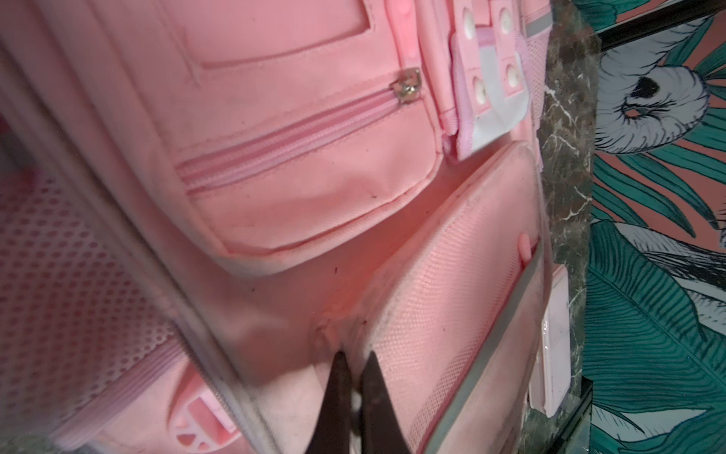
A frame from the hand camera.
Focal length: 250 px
For pixel <464, 428> versus pixel <66, 242>, the deeper object is pixel <464, 428>.
The picture puts pixel <131, 122> at a depth of seven centimetres.
For pixel <319, 219> versus pixel <448, 383>, the deeper object is pixel <448, 383>.
